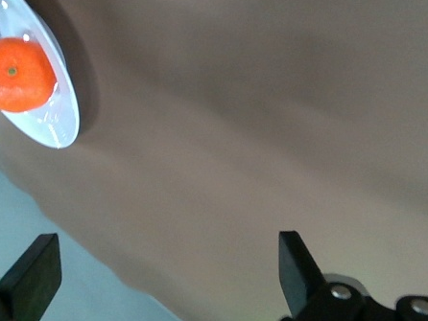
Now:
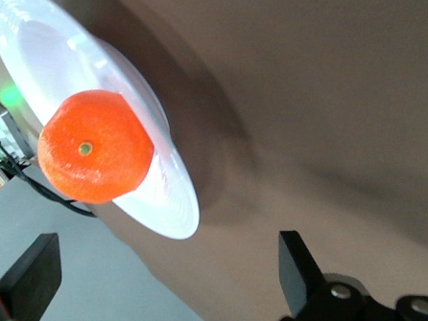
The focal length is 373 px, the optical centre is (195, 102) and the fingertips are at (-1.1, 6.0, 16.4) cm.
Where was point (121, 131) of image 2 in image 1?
[36, 63]
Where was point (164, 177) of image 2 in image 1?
[59, 102]
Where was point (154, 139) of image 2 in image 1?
[56, 73]
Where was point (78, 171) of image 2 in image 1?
[2, 85]
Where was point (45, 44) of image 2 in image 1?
out of view
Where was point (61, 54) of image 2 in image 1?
out of view
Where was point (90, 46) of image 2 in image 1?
[22, 5]
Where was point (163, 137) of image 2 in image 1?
[62, 71]
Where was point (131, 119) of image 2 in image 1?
[44, 57]
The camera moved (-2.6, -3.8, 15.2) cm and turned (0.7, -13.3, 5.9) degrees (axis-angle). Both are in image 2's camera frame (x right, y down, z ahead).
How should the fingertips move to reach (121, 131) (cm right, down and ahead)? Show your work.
Same point in image 1: (36, 63)
Lens distortion: small
Corrected for the turn = (36, 63) rotated by (-0.7, 13.3, -5.9) degrees = (128, 81)
Parallax in y = 81 − 131 = -50 px
Pixels from centre = 81 − 102 = -21 px
Depth = (focal length × move down − pixels from centre × move ahead) / parallax = (373 × (-3.8) − (-21) × 15.2) / (-50) = (-1417.4 − (-319.2)) / (-50) = -1098.2 / (-50) = 22.0 cm
Right of the camera = (x − centre x) × depth / focal length = (121 − 195) × 22.0 / 373 = -4.4 cm
Down from the camera = (y − centre y) × depth / focal length = (131 − 102) × 22.0 / 373 = 1.7 cm
From the fingertips = (right, down, depth) − fingertips = (-4.4, 1.7, 22.0) − (-1.1, 6.0, 16.4) = (-3.3, -4.3, 5.6) cm
Between the fingers? no
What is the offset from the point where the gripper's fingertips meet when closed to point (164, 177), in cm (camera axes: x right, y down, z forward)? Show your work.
Same point in image 1: (59, 102)
Lens distortion: small
Corrected for the turn = (59, 102) rotated by (-0.7, 13.3, -5.9) degrees = (152, 115)
Parallax in y = 115 − 177 = -62 px
Pixels from centre = 115 − 102 = 13 px
Depth = (focal length × move down − pixels from centre × move ahead) / parallax = (373 × (-3.8) − 13 × 15.2) / (-62) = (-1417.4 − 197.6) / (-62) = -1615 / (-62) = 26.0 cm
Right of the camera = (x − centre x) × depth / focal length = (164 − 195) × 26.0 / 373 = -2.2 cm
Down from the camera = (y − centre y) × depth / focal length = (177 − 102) × 26.0 / 373 = 5.2 cm
From the fingertips = (right, down, depth) − fingertips = (-2.2, 5.2, 26.0) − (-1.1, 6.0, 16.4) = (-1.1, -0.8, 9.6) cm
Between the fingers? no
